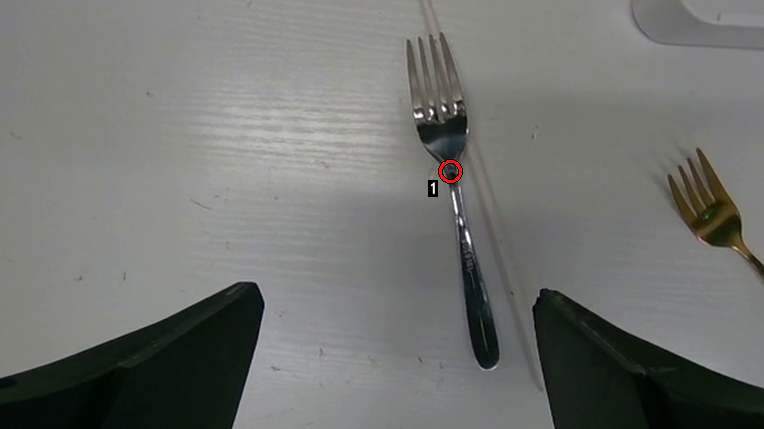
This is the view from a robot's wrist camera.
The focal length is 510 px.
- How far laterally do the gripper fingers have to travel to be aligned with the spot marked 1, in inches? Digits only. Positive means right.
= 1
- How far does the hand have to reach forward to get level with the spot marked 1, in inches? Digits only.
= 4
